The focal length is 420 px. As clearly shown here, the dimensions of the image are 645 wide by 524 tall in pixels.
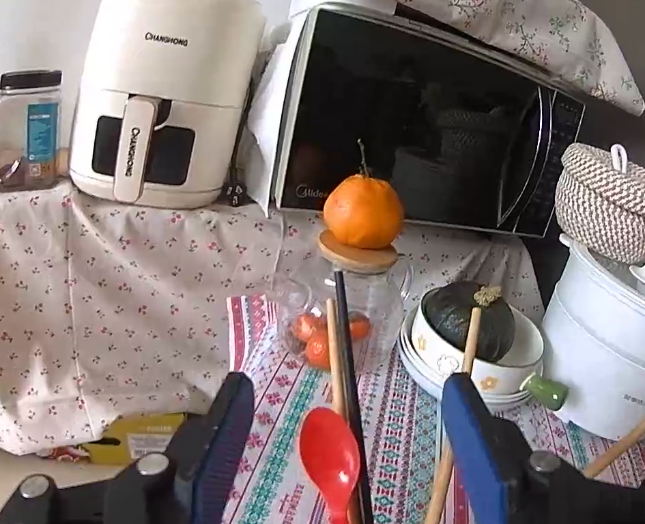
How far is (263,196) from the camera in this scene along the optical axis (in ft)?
1.763

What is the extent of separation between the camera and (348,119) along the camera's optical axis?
46.3cm

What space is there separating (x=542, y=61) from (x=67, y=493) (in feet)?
2.023

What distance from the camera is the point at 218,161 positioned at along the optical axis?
1.733 ft

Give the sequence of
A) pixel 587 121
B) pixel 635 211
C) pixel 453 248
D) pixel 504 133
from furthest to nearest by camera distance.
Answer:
pixel 587 121 → pixel 453 248 → pixel 504 133 → pixel 635 211

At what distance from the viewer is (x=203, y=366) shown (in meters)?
0.609

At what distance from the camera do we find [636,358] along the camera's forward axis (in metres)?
0.327

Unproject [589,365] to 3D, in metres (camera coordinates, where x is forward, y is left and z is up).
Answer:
(0.369, -0.281, -0.108)

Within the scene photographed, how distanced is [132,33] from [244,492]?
485mm

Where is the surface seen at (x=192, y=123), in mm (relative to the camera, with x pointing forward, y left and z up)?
(474, 159, 167)

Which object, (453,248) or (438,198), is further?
(453,248)

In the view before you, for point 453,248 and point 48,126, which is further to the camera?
point 453,248

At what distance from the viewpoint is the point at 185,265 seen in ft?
1.744

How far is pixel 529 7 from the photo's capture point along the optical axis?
42.5cm

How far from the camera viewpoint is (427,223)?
0.564m

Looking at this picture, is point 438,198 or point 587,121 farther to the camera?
point 587,121

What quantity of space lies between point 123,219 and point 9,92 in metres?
0.244

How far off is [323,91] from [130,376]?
0.464 m

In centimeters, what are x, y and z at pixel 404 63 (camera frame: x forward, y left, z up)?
(44.5, -9.2, 23.3)

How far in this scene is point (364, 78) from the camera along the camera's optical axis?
44.3cm

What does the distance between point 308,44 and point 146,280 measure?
13.99 inches

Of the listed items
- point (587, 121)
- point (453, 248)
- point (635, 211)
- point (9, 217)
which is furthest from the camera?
point (587, 121)
